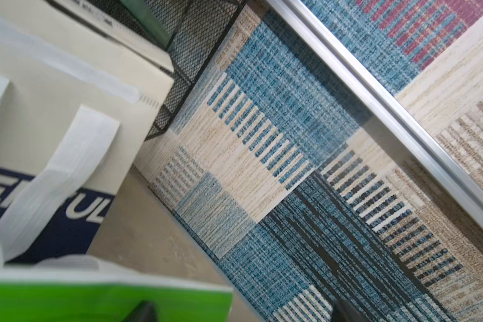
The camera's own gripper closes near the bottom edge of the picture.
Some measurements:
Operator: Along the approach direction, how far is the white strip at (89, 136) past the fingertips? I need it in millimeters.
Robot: 93
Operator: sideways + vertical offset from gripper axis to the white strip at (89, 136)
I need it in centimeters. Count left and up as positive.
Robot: 9.6, 2.9
